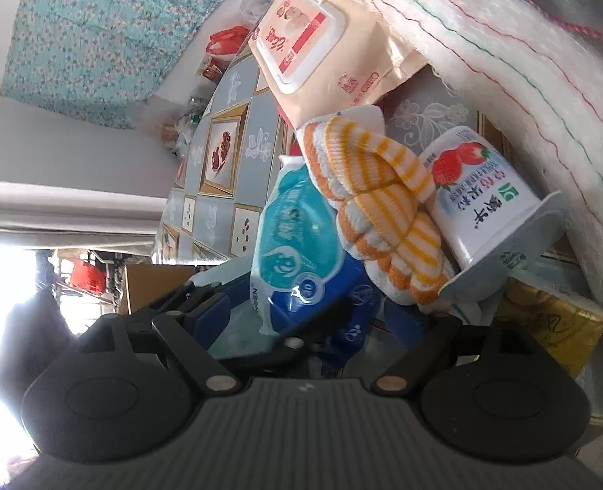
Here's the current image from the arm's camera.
Let me know the depth of pixel (418, 443).
41 millimeters from the camera.
Let me know the depth of pixel (409, 48).
141 millimeters from the camera.
Let me know the depth of pixel (269, 164).
297 millimeters from the camera.
Let me know the depth of the orange-and-white striped knit at (384, 211).
103 millimeters from the camera.
